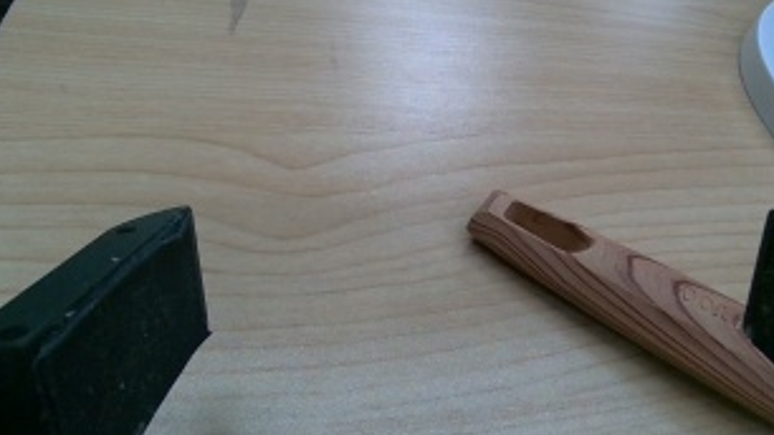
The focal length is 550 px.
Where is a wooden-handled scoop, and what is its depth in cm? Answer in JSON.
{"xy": [638, 307], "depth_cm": 13.1}
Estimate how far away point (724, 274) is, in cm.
15.8
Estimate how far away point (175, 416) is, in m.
0.110
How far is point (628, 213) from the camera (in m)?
0.168
